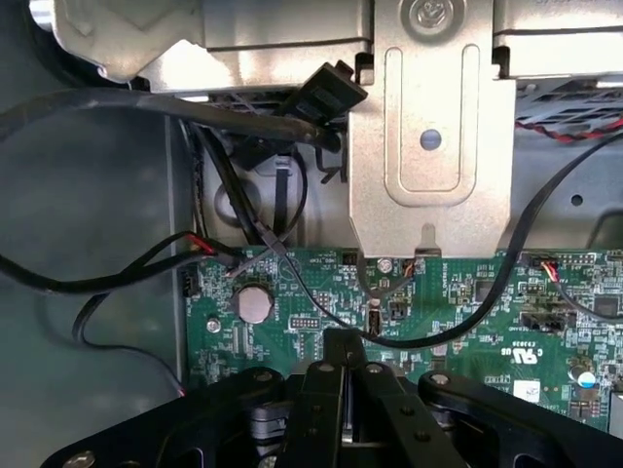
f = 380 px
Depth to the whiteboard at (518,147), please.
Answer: I don't see the whiteboard anywhere in the frame.
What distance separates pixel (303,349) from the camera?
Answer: 211 millimeters
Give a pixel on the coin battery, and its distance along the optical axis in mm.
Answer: (255,302), 206 millimeters
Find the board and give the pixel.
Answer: (494,345)
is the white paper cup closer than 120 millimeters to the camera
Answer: I don't see the white paper cup anywhere in the frame.
